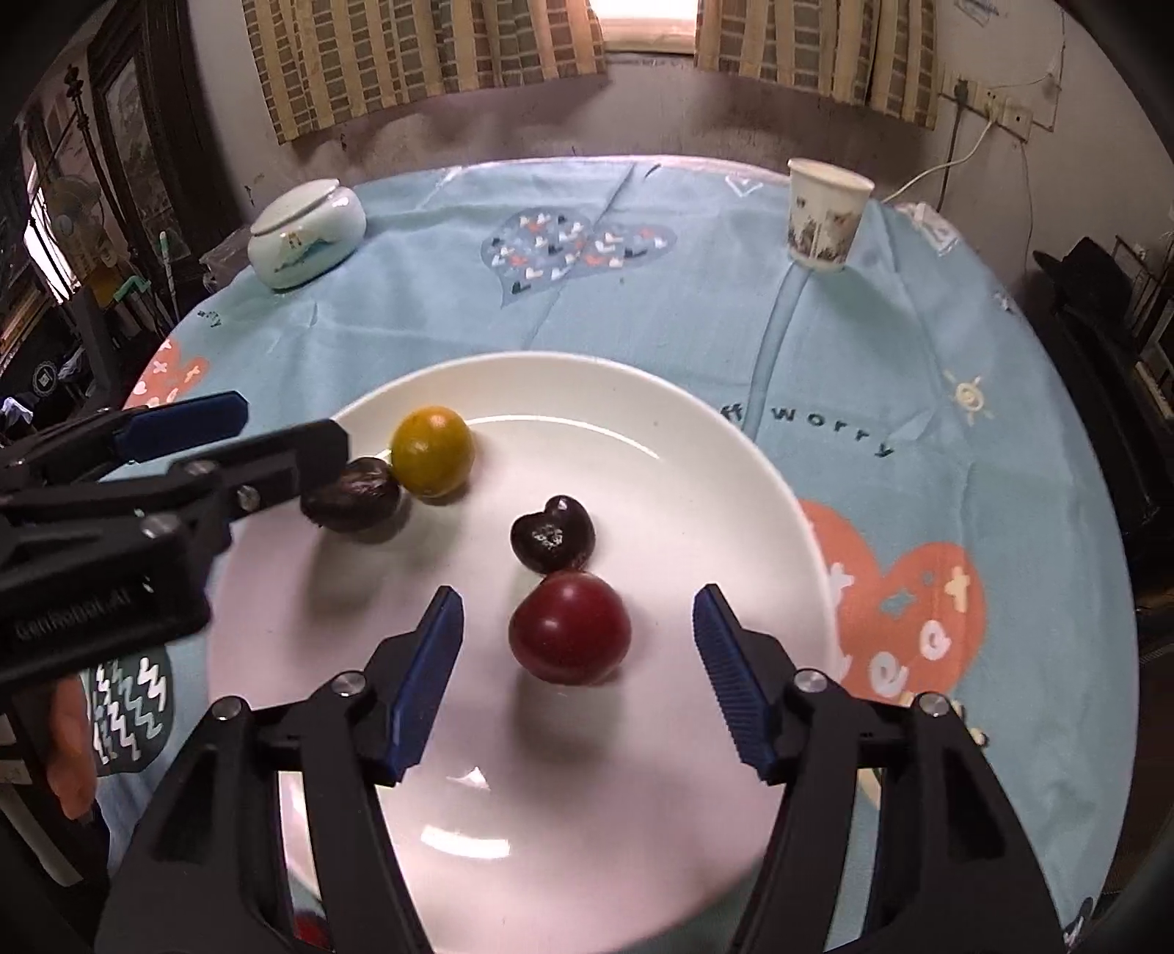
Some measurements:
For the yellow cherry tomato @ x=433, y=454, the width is 3.9 cm.
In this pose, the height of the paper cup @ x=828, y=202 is 7.6 cm.
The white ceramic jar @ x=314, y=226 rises 8.8 cm from the table.
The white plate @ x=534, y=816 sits 13.0 cm from the camera.
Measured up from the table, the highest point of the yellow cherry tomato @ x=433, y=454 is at 4.6 cm.
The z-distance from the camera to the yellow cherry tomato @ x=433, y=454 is 18.3 cm.
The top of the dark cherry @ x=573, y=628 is 4.4 cm above the table.
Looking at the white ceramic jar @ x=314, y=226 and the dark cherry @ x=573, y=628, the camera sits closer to the dark cherry.
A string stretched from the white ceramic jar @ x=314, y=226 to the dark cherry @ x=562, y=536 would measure 40.5 cm.
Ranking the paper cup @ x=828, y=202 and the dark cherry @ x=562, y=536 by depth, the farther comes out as the paper cup.
